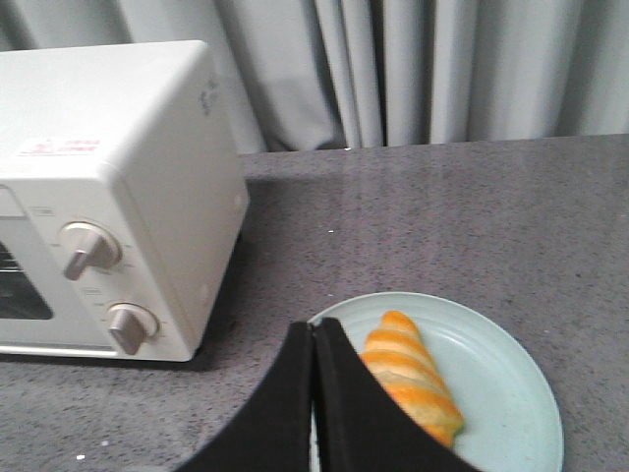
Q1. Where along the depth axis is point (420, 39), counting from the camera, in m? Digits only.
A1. 0.565

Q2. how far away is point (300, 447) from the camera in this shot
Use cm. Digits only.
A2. 6.5

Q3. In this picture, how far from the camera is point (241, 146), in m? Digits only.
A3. 0.670

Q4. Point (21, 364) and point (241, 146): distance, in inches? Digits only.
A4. 14.5

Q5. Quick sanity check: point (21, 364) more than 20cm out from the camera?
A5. yes

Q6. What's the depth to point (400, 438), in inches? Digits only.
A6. 2.6

